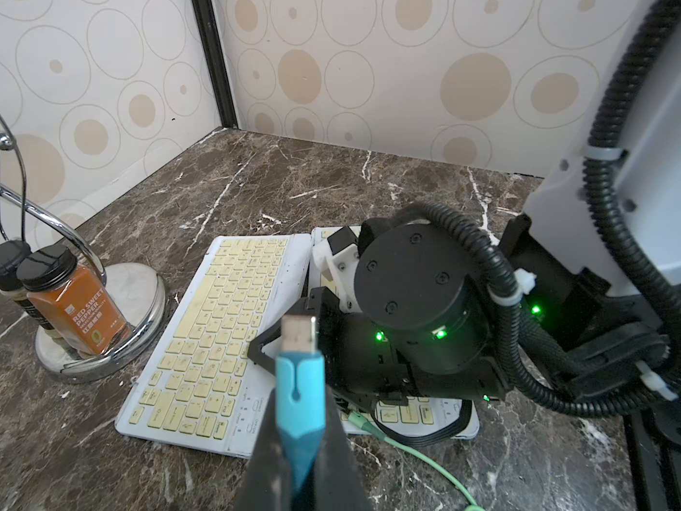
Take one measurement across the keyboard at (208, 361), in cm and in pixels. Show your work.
Real span ≈ 24.2 cm
Edges: (180, 445), (251, 237)
Apparent span = sqrt((251 - 180)^2 + (445 - 237)^2) = 220 px
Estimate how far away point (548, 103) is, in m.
0.506
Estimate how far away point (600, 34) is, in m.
0.438
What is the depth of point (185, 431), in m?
0.288
